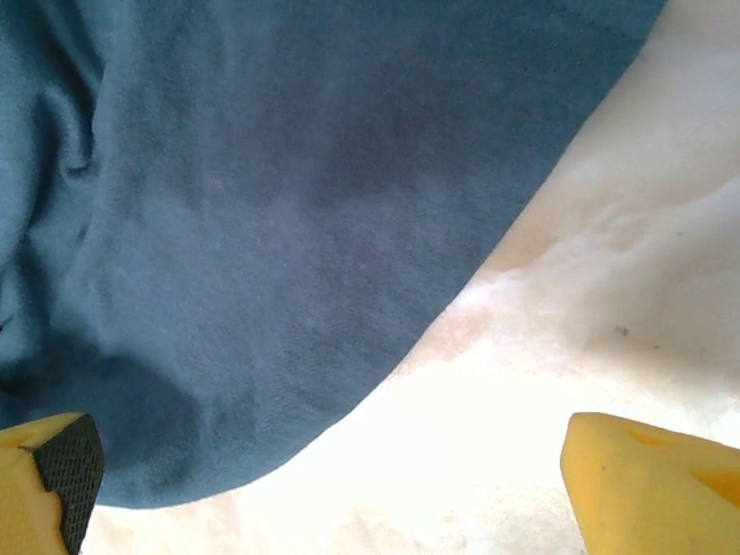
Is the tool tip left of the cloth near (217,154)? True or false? False
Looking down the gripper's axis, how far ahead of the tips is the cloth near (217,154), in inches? 2.5 in
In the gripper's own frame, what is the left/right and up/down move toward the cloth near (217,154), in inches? Left: 1.1 in / up: 1.4 in
